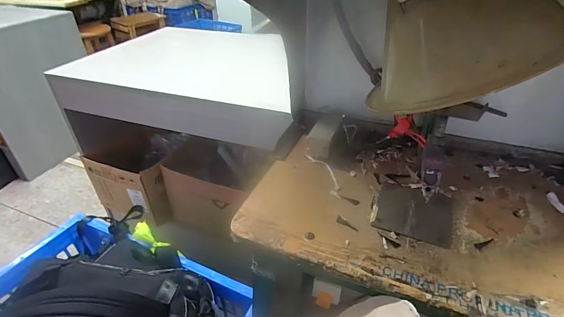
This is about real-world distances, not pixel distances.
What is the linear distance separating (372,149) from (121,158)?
1.040 meters

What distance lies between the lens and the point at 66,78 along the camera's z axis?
1.031 m

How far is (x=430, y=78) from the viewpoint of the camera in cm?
31.2

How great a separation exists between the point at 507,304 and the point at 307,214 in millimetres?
254

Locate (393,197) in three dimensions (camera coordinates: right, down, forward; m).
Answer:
(0.173, 0.060, 0.500)

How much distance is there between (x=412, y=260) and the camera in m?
0.407

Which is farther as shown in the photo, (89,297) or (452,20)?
(89,297)

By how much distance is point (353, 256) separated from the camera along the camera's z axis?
1.349ft

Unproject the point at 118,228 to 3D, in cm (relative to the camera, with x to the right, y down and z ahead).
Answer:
(-44.8, 19.2, 88.7)

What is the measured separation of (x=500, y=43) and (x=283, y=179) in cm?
34.7

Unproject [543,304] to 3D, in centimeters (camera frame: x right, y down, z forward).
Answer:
(28.8, 16.1, 35.8)

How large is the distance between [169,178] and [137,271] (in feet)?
1.638

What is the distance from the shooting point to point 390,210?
0.477m

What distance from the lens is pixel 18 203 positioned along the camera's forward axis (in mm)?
1775

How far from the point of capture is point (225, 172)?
130.3 cm

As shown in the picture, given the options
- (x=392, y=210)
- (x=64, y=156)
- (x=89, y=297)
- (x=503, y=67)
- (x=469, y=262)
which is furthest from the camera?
(x=64, y=156)

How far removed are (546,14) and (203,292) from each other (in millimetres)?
767

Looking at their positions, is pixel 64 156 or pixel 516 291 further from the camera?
pixel 64 156

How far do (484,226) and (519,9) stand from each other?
294 millimetres

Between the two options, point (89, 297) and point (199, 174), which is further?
point (199, 174)

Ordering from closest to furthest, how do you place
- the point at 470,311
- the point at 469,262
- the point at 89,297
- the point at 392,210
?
1. the point at 470,311
2. the point at 469,262
3. the point at 392,210
4. the point at 89,297

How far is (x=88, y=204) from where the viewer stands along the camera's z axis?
70.12 inches

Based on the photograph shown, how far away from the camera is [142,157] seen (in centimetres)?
135.1
